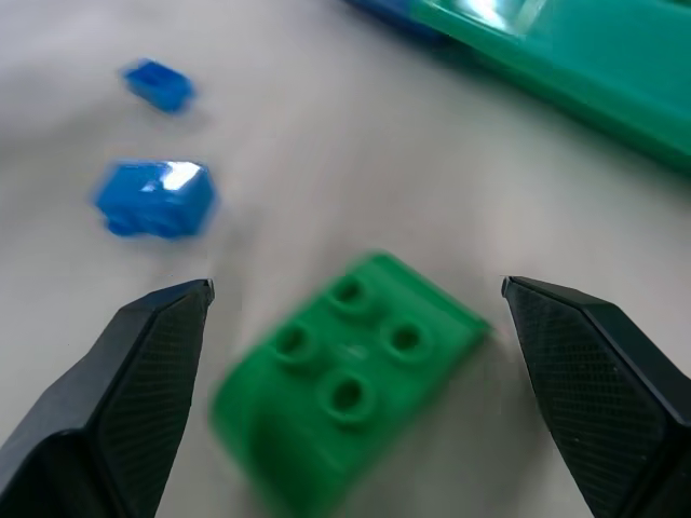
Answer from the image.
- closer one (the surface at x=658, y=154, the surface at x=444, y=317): the surface at x=444, y=317
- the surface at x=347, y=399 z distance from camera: 3.4 in
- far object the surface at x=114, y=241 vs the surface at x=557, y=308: the surface at x=114, y=241
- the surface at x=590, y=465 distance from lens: 2.7 in
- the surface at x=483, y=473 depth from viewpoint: 3.3 in
